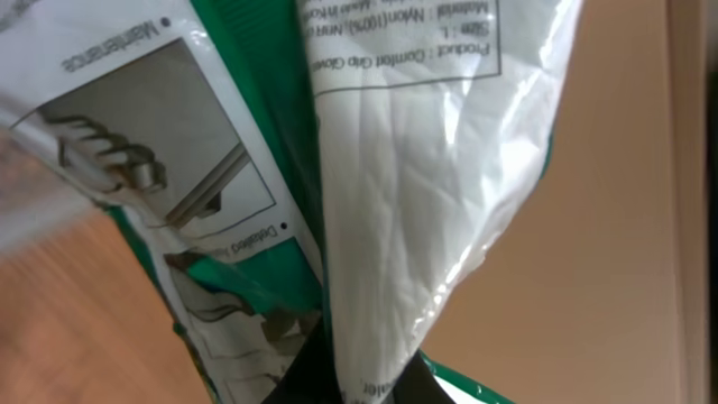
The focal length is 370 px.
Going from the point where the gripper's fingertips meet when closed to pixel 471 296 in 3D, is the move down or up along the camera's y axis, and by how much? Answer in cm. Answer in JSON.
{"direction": "down", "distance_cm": 13.4}

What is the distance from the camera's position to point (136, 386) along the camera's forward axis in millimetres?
518

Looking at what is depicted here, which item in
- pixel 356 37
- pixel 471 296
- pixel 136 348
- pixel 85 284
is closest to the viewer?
pixel 356 37

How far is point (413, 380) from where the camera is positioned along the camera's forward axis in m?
0.06

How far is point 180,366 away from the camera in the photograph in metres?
0.59

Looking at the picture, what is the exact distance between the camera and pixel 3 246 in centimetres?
42.1

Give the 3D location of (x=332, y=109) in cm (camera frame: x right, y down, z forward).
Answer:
(-0.6, -1.9, 7.3)

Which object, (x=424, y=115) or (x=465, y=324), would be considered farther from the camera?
(x=465, y=324)

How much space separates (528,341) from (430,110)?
0.72 meters

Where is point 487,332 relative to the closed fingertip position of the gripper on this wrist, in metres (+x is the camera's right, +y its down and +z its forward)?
(0.234, 0.205, 0.571)

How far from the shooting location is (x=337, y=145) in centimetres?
7.5

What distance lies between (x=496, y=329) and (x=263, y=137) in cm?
68.9

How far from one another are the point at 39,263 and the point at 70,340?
0.10 metres

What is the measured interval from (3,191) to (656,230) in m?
0.94

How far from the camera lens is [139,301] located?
21.89 inches

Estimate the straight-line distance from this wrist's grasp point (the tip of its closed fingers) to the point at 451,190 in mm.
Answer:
46

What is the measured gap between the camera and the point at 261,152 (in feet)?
0.26

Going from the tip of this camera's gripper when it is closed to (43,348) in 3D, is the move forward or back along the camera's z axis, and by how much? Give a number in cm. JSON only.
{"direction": "forward", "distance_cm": 33.5}

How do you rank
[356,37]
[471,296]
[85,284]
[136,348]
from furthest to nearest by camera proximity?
1. [471,296]
2. [136,348]
3. [85,284]
4. [356,37]

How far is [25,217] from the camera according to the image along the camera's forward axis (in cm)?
44.8

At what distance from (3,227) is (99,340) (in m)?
0.18

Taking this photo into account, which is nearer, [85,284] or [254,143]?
[254,143]

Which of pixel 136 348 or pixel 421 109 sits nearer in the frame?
pixel 421 109

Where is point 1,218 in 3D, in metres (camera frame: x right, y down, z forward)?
(-0.425, 0.019, 0.427)

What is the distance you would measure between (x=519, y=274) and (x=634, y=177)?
236 mm

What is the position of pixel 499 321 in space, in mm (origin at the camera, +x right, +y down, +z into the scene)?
(252, 216, 657)

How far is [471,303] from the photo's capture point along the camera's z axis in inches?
25.55
